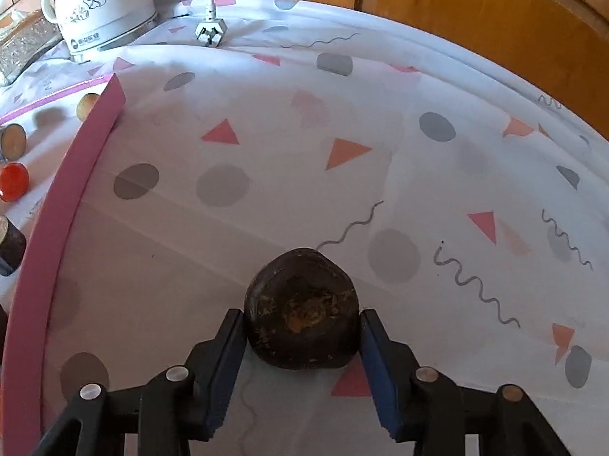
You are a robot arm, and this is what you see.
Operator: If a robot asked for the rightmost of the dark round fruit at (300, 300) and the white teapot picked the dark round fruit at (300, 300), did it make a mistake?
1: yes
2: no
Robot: 2
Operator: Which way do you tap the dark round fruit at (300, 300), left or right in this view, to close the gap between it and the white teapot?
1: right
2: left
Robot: 2
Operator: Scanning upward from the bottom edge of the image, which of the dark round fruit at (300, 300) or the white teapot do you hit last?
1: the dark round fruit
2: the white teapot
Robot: 2
